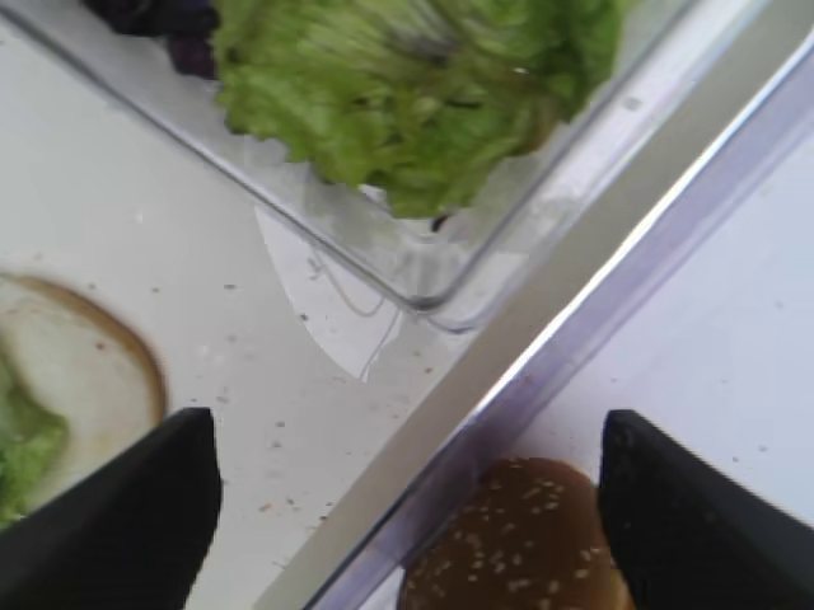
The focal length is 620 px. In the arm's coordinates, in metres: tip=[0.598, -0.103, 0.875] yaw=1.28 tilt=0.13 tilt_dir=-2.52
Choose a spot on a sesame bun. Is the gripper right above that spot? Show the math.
Sesame bun: pixel (517, 540)
Going straight down, the gripper lands at: (436, 297)
Error right in the picture ≈ 0.025 m
Error up in the picture ≈ -0.050 m
Picture right, in the arm's axes = (cos(yaw), sin(yaw)) = (cos(1.28), sin(1.28)) = (0.287, 0.958)
Picture up, in the arm's axes = (-sin(yaw), cos(yaw)) = (-0.958, 0.287)
Move = error right * picture right + error up * picture up = 0.025 * (0.287, 0.958) + (-0.050) * (-0.958, 0.287) = (0.055, 0.010) m
Target = tip + move = (0.598, -0.103) + (0.055, 0.010) = (0.653, -0.093) m
Distance to move = sqrt(0.055^2 + 0.010^2) = 0.056 m
Lined up (within 0.02 m)? 0.056 >= 0.02, so no
